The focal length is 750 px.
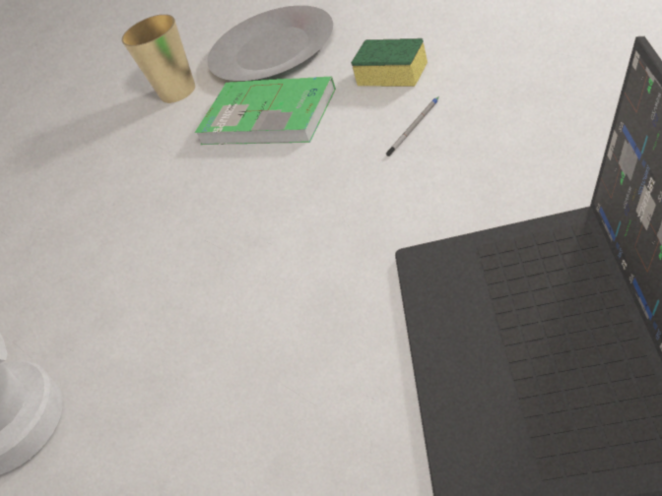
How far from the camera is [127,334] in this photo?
844 mm

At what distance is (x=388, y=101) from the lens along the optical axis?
1.023m

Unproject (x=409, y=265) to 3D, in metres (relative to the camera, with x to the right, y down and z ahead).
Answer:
(0.082, 0.018, 0.788)

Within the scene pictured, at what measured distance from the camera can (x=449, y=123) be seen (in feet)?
3.132

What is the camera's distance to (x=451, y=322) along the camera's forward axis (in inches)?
28.42

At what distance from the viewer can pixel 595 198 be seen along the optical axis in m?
0.765

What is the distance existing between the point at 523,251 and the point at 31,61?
1098 millimetres

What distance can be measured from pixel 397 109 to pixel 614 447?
548 millimetres

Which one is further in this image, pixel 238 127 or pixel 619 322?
pixel 238 127

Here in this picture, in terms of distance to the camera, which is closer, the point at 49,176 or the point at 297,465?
the point at 297,465

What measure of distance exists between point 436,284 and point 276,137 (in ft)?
1.210

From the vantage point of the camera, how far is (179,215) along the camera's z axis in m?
0.972

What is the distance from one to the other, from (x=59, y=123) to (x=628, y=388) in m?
0.980

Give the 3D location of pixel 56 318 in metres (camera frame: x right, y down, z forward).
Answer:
(-0.333, 0.085, 0.895)

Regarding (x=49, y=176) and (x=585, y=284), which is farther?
(x=49, y=176)

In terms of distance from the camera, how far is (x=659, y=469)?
0.576m

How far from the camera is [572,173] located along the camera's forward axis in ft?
2.740
